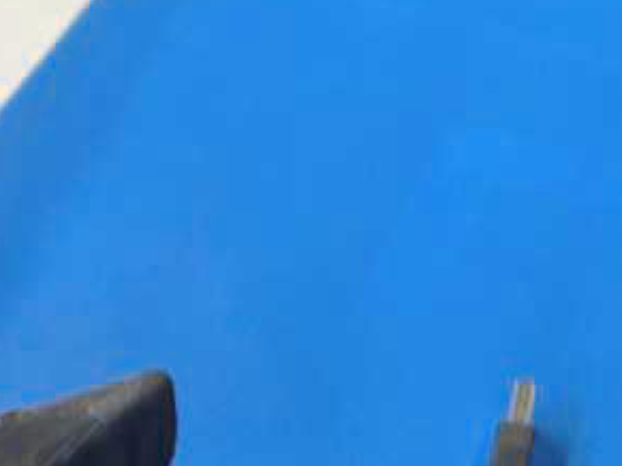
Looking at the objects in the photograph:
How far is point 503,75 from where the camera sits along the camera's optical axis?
1.210 feet

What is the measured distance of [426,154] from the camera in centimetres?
34.9

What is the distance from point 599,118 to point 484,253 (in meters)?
0.057

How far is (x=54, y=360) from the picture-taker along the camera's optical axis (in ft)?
1.015

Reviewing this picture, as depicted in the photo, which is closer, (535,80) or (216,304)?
(216,304)

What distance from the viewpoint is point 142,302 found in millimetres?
320

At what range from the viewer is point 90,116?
0.369 metres

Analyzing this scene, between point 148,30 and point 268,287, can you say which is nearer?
point 268,287

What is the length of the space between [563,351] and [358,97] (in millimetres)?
101

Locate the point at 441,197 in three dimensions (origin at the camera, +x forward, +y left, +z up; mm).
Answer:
(337, -32, 9)

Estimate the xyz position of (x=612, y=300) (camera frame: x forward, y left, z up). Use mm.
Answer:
(308, -68, -15)

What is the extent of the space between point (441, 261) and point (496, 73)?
71 mm

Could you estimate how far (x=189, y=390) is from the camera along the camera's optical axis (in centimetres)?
30.1

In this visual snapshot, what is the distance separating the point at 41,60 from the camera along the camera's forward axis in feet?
1.275

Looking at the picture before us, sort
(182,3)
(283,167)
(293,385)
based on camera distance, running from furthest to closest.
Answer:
(182,3), (283,167), (293,385)

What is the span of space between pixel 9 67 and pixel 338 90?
0.097 meters

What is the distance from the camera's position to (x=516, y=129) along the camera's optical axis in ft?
1.157
